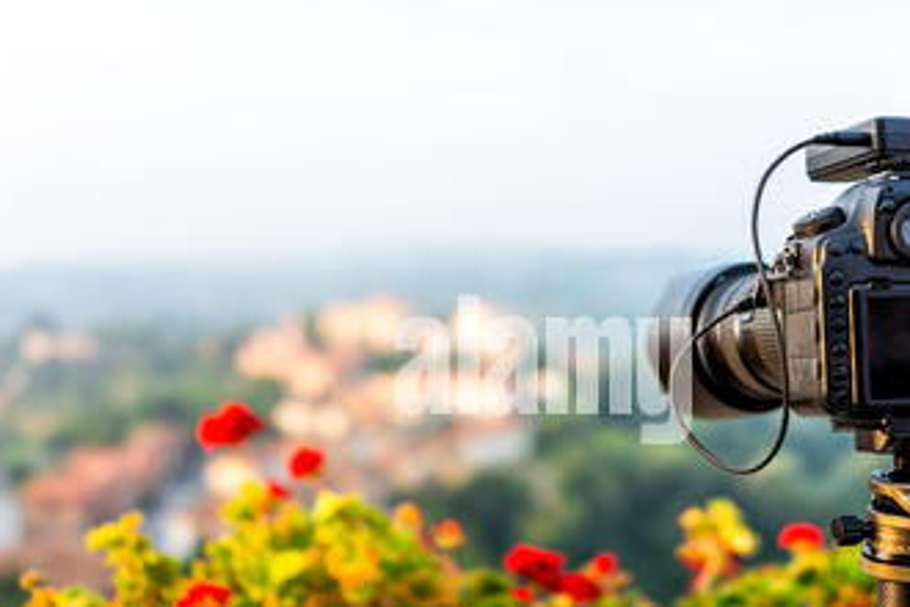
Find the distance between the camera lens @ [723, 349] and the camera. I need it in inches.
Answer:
about 28.1 in
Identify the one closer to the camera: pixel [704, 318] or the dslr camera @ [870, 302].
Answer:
the dslr camera @ [870, 302]
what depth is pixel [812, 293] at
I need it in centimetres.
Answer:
about 61.7 cm
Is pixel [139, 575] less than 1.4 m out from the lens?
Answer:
yep
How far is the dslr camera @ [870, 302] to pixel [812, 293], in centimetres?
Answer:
about 2.5 cm
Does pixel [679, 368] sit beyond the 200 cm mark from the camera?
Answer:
nope
